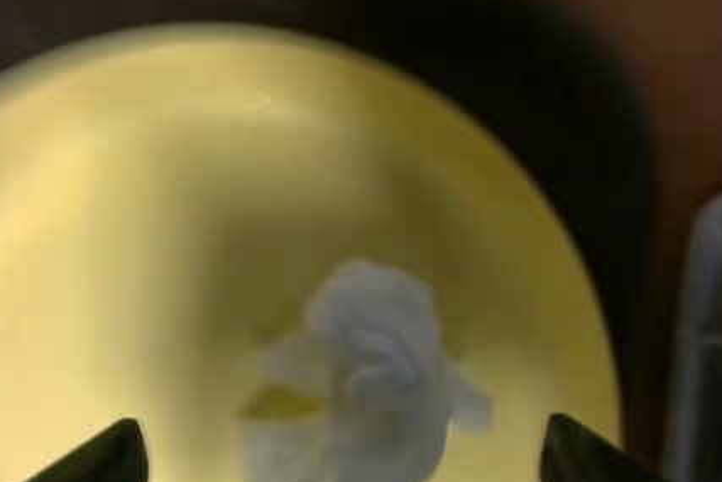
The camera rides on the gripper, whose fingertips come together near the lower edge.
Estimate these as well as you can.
(1) Where's the round yellow plate at x=95, y=235 relative to the claw, left or right? Return JSON.
Solution: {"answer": "left"}
(2) Given the gripper's current pointing direction, how far ahead of the fingertips is the round yellow plate at x=95, y=235? Use inches. Return JSON.
Solution: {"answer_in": 2.4}
(3) If I want the jaws centered on the round yellow plate at x=95, y=235 vertically in the wrist view, how far up or down do I go? Use inches. Return JSON. Use signs: + is down.
Solution: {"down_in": -0.8}
